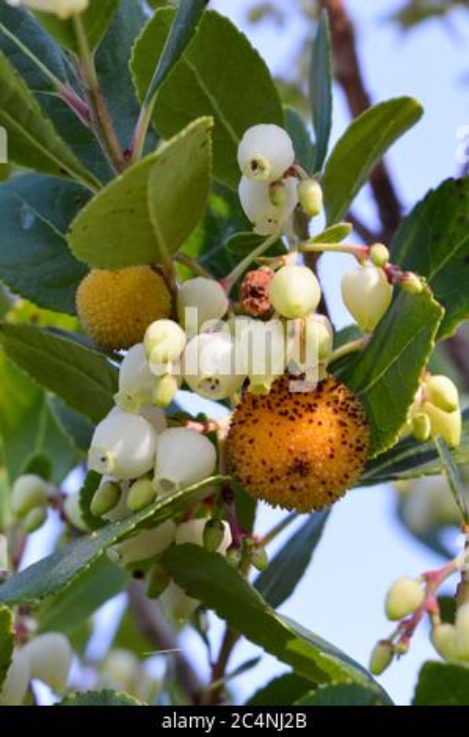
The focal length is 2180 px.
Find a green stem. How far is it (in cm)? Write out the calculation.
Pixel: (98, 101)
Edge pixels: (74, 16), (118, 170)
Span in the image = √((118 - 74)² + (170 - 16)²) = 160 px
Actual span ≈ 2.0 cm
Depth = focal length · actual span / span in the image = 2180 · 2.0 / 160 = 27.2 cm
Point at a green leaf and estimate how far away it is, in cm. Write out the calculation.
Pixel: (258, 617)
Edge pixels: (167, 551), (380, 692)
Span in the image = √((380 - 167)² + (692 - 551)²) = 255 px
Actual span ≈ 3.1 cm
Depth = focal length · actual span / span in the image = 2180 · 3.1 / 255 = 26.5 cm
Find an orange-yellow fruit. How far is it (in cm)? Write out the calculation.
Pixel: (298, 444)
Edge pixels: (229, 458), (367, 430)
Span in the image = √((367 - 229)² + (458 - 430)²) = 141 px
Actual span ≈ 1.7 cm
Depth = focal length · actual span / span in the image = 2180 · 1.7 / 141 = 26.3 cm
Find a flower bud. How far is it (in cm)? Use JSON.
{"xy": [123, 446], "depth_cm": 25.8}
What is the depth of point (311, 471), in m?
0.262
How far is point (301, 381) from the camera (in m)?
0.264
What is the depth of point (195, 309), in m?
0.262
